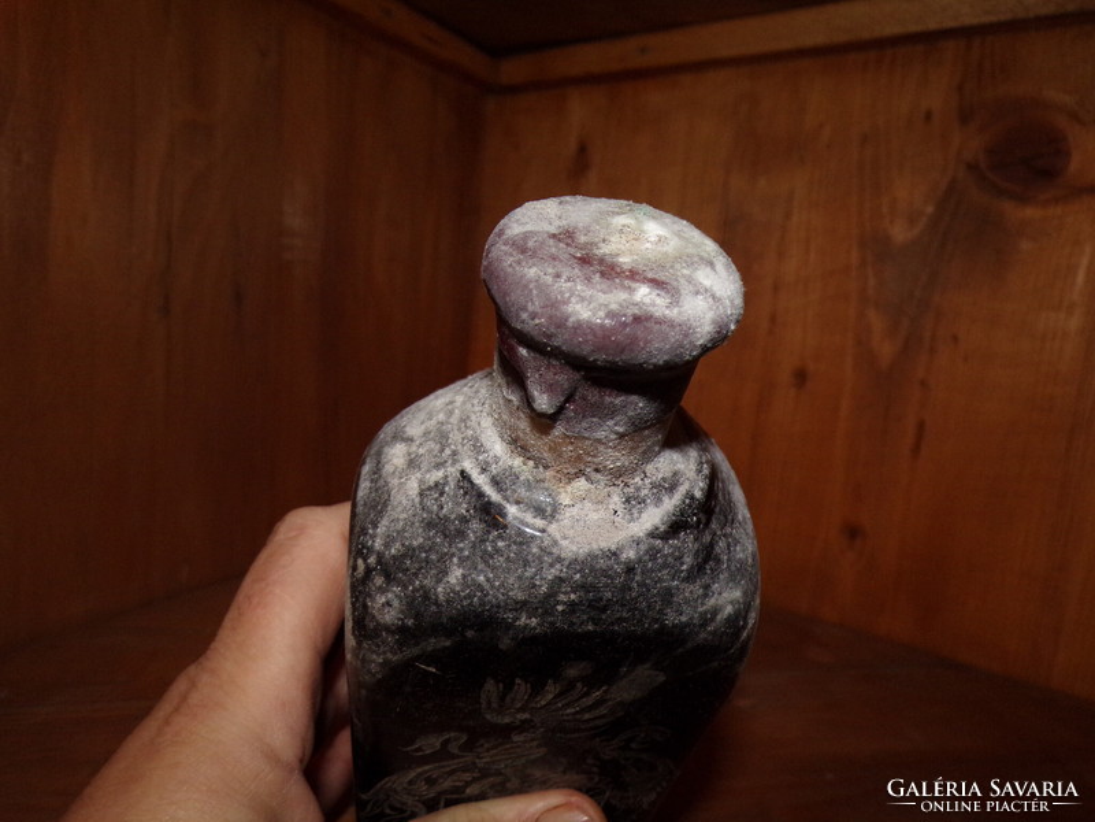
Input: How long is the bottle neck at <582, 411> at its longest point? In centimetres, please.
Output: about 2.9 centimetres
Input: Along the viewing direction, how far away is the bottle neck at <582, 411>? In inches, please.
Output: about 6.9 inches
